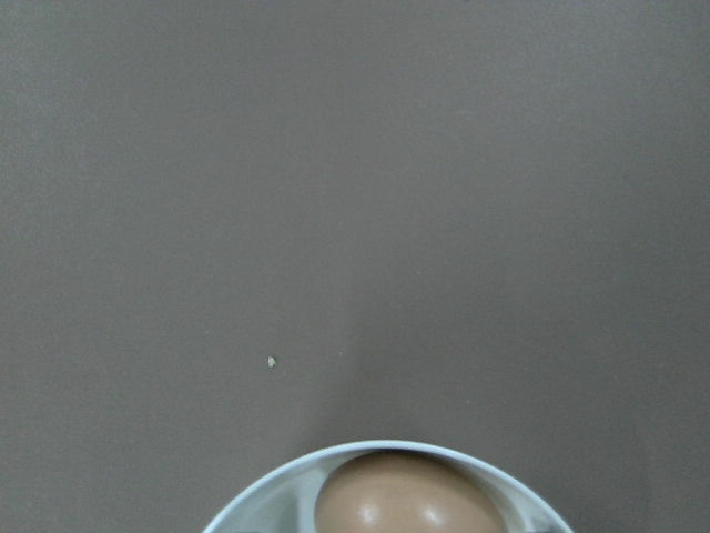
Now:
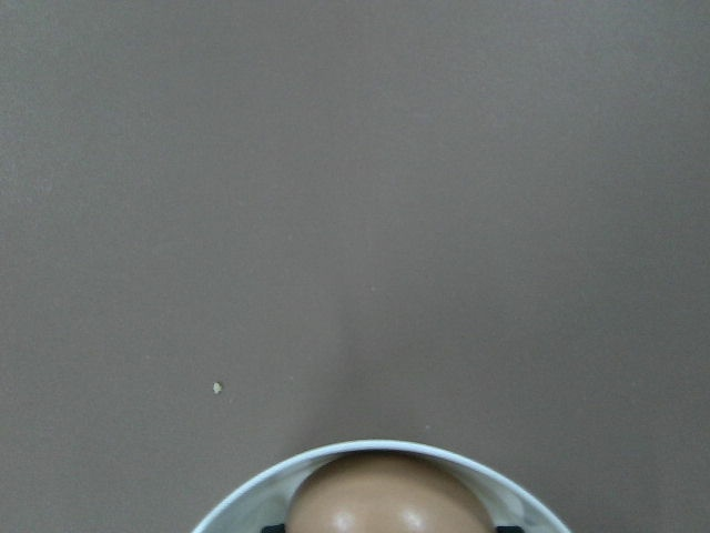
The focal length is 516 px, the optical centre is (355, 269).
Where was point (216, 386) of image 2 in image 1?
[271, 360]
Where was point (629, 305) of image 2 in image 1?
[656, 292]
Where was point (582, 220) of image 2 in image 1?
[613, 211]
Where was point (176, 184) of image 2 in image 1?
[235, 172]
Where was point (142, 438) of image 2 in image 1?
[200, 407]
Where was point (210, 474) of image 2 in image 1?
[264, 442]
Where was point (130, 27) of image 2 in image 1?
[192, 25]
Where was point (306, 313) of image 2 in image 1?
[355, 294]
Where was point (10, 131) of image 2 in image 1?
[79, 120]
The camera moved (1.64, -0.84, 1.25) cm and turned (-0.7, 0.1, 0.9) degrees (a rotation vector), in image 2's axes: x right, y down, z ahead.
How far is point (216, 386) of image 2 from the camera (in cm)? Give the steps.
Match in image 1: (271, 360)
Lens distortion: small
With the camera's turn undone = (271, 360) rotated by (0.7, -0.1, -0.9) degrees = (272, 355)
Shift in x = 272 − 216 = 56 px
Pixels from centre = 272 − 355 = -83 px
Depth = (focal length × move right − pixels from centre × move ahead) / shift = (516 × 1.64 − (-83) × 1.25) / 56 = (846.24 − (-103.75)) / 56 = 949.99 / 56 = 17.0 cm
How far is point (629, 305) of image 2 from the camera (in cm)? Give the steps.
Match in image 1: (656, 292)
Lens distortion: small
With the camera's turn undone = (656, 292) rotated by (0.7, -0.1, -0.9) degrees = (655, 281)
Shift in x = 655 − 629 = 26 px
Pixels from centre = 655 − 355 = 300 px
Depth = (focal length × move right − pixels from centre × move ahead) / shift = (516 × 1.64 − 300 × 1.25) / 26 = (846.24 − 375) / 26 = 471.24 / 26 = 18.1 cm
